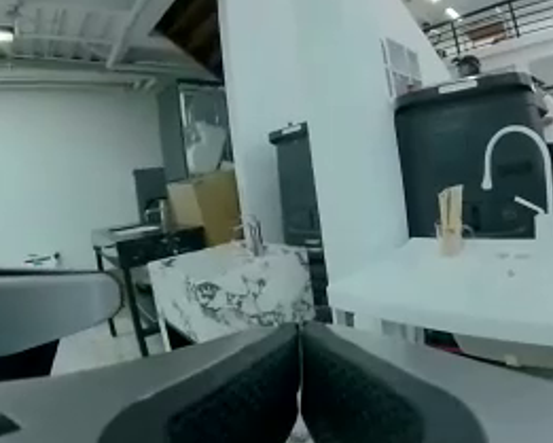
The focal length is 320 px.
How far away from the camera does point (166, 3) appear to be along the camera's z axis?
89.47 inches

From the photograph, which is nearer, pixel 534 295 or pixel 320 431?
pixel 320 431

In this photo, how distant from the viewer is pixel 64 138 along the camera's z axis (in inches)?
138.01

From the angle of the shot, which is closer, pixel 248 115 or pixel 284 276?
pixel 284 276

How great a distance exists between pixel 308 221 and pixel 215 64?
84.08 inches

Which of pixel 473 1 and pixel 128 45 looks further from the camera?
pixel 473 1

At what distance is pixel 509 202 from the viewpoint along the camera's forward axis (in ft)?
3.03

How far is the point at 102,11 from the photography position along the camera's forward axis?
2.25m

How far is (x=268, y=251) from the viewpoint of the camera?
1.34m

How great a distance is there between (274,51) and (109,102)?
9.662 ft

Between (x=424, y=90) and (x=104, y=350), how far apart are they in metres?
2.57

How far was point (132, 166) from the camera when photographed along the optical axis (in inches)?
157.11

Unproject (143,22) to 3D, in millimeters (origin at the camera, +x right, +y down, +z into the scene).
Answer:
(-1293, -1814, 2528)

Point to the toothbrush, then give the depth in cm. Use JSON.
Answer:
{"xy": [448, 202], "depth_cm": 82.7}

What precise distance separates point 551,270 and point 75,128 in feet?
14.84

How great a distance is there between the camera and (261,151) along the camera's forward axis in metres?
1.84

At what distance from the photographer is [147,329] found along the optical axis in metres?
1.92

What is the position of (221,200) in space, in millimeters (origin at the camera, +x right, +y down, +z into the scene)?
(-330, -122, 1902)
